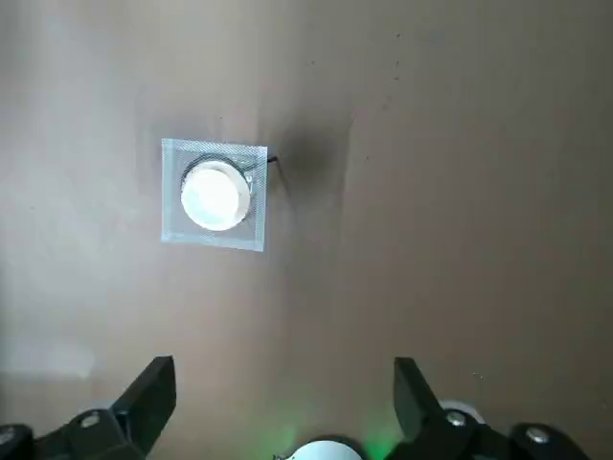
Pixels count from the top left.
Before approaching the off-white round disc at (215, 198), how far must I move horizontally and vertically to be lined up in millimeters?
left 98 mm and up 60 mm
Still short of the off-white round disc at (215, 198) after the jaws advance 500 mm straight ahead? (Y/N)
N
